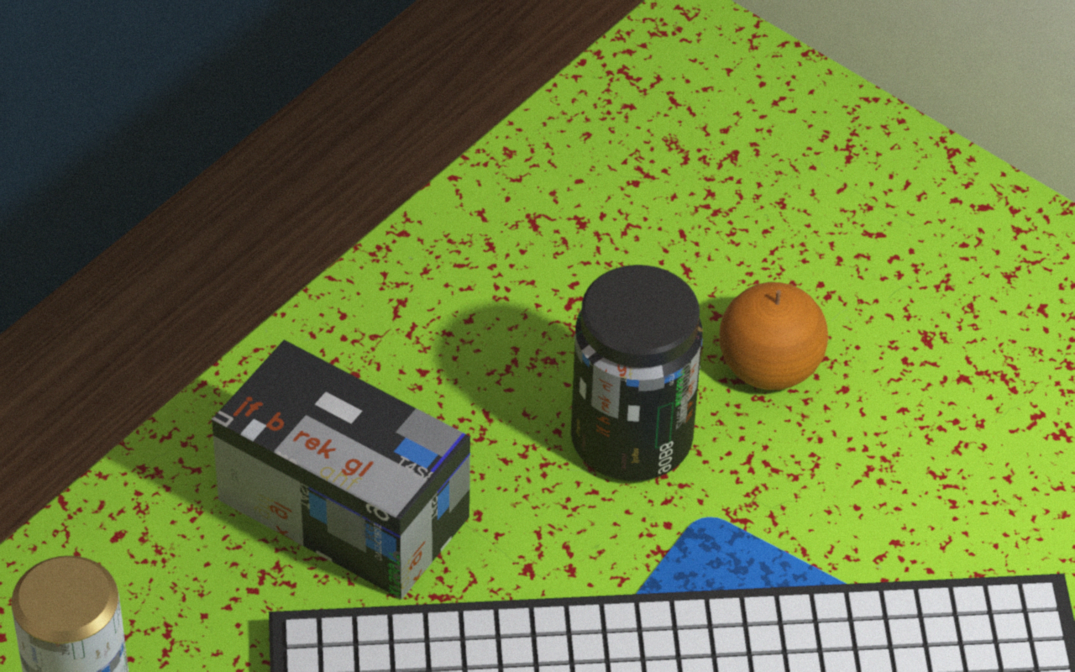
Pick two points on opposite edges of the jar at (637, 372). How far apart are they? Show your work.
Real size ~ 6.8 cm
Endpoints: (574, 369), (698, 376)
Size in pixels = sqrt((698 - 574)**2 + (376 - 369)**2) = 124 px
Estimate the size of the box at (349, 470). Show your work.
Real size ~ 14.6 cm
Endpoints: (226, 404), (458, 530)
Size in pixels = sqrt((458 - 226)**2 + (530 - 404)**2) = 264 px
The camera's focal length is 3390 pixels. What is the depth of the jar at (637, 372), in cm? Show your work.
Distance = focal length * real size / size in pixels = 3390 * 6.8 / 124 = 185.9 cm
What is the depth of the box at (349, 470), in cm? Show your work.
Distance = focal length * real size / size in pixels = 3390 * 14.6 / 264 = 187.5 cm
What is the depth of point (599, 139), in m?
2.07
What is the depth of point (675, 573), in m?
1.86
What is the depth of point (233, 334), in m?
2.90
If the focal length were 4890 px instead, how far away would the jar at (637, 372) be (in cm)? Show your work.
Distance = focal length * real size / size in pixels = 4890 * 6.8 / 124 = 268.2 cm
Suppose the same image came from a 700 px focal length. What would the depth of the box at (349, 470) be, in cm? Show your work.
Distance = focal length * real size / size in pixels = 700 * 14.6 / 264 = 38.7 cm
